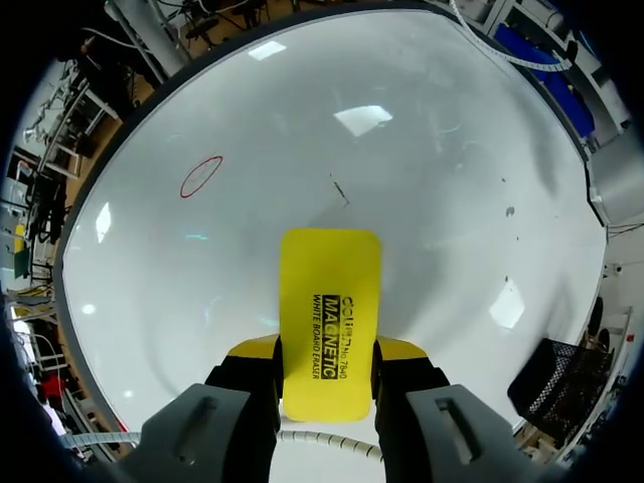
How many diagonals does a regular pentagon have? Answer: A regular pentagon has five diagonals.
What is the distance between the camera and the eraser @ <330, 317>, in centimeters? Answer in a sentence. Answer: Seen from the camera, the eraser @ <330, 317> lies at a depth of 8.8 cm.
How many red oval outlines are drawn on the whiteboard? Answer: There is one red oval outline on the whiteboard.
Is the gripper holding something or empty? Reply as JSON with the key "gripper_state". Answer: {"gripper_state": "holding something"}
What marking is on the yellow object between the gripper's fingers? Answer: It has black printed lettering that includes the word "MAGNETIC".
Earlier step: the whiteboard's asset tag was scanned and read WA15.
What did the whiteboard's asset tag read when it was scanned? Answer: The asset tag read WA15.
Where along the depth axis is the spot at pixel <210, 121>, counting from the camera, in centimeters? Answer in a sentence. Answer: Judging by eye, the spot at pixel <210, 121> is 14.5 cm from the camera.
